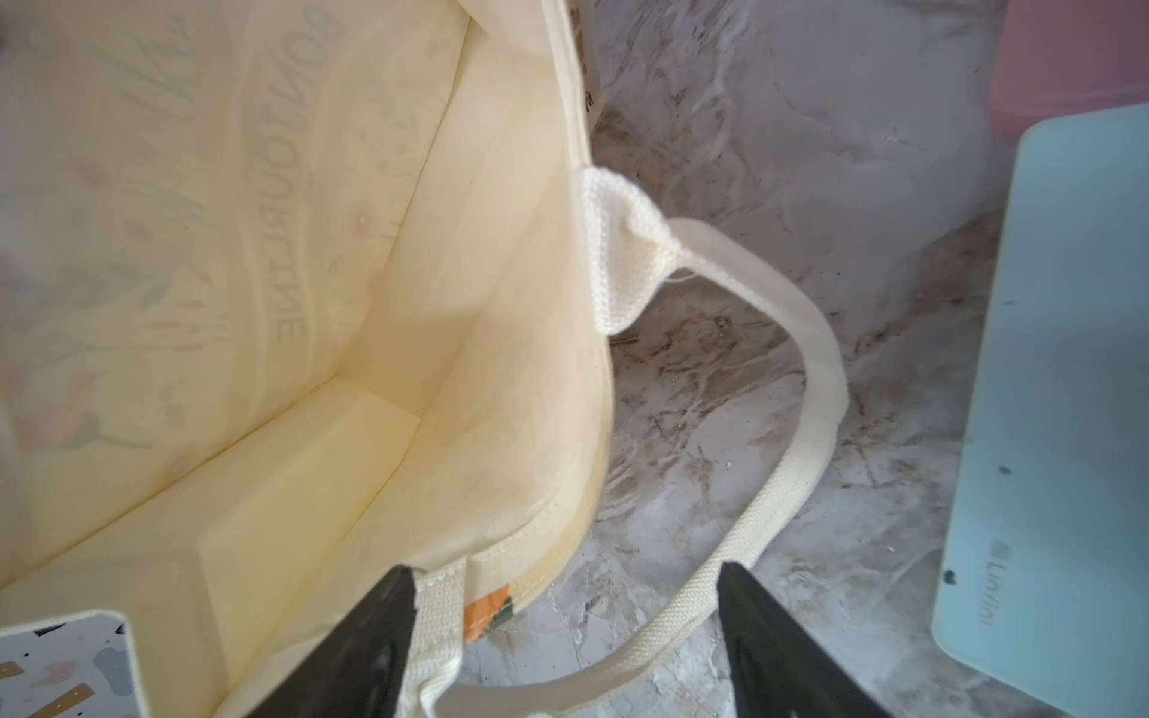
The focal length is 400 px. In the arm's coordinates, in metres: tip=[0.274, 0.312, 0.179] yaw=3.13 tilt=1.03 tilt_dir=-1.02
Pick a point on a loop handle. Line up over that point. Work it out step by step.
Loop handle: at (801, 434)
Spot straight below the gripper: (776, 550)
Error right in the picture ≈ 0.022 m
Error up in the picture ≈ 0.052 m
Picture right, in the arm's axes = (cos(yaw), sin(yaw)) = (cos(3.13), sin(3.13)) = (-1.000, 0.012)
Picture up, in the arm's axes = (-sin(yaw), cos(yaw)) = (-0.012, -1.000)
Move = error right · picture right + error up · picture up = 0.022 · (-1.000, 0.012) + 0.052 · (-0.012, -1.000) = (-0.023, -0.052) m
New position = tip + move = (0.274, 0.312) + (-0.023, -0.052) = (0.251, 0.260) m
Distance to move = √((-0.023)² + (-0.052)²) = 0.057 m
Lined up before moving (within 0.02 m)? 0.057 ≥ 0.02, so no
